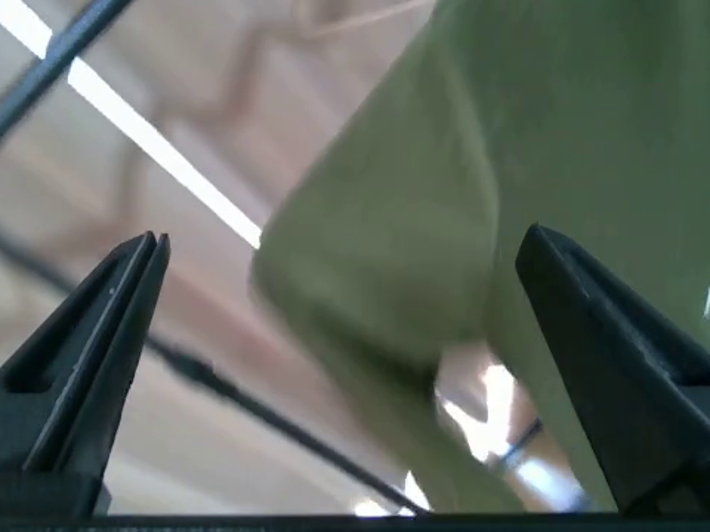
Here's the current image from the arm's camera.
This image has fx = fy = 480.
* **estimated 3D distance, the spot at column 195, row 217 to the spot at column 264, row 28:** 25 centimetres.
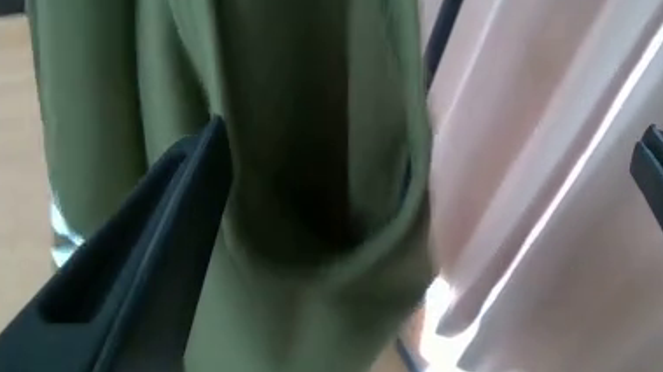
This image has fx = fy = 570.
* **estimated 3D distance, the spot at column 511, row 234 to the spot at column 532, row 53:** 30 centimetres.
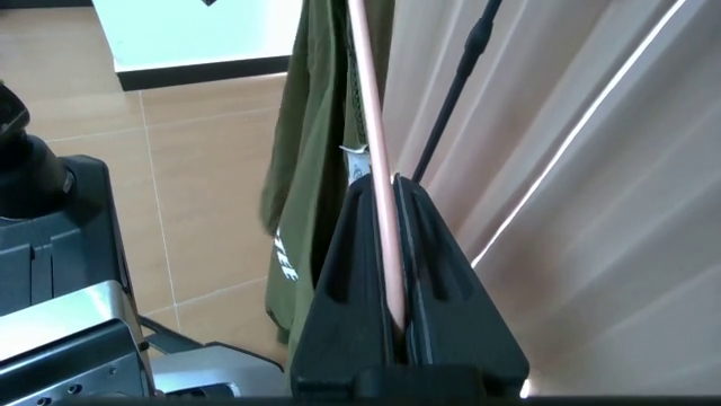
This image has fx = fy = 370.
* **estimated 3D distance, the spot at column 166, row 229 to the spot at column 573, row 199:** 114 centimetres.
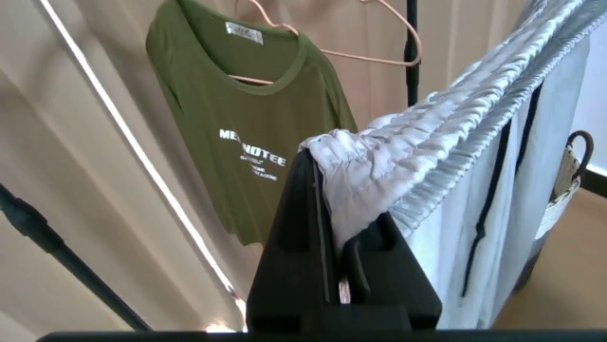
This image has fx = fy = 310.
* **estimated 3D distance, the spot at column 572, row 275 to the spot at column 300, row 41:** 115 centimetres.
